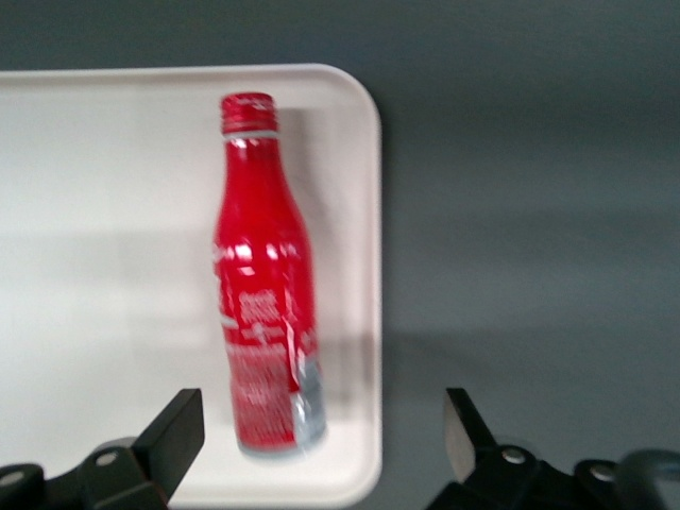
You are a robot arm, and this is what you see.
So how long's the bottle seen at [260, 308], in centimeters? No need to be exact. Answer: It's about 18 cm long.
Compare the depth of the bottle seen at [260, 308] and the tray seen at [107, 266]. Which is farther? Answer: Farther: the tray
Can you estimate how far the tray seen at [107, 266] is from the bottle seen at [260, 308], in centimeters? No need to be exact. Answer: It comes to 12 cm.
What's the bottle seen at [260, 308]'s width, in centimeters? No need to be exact. Answer: roughly 5 cm
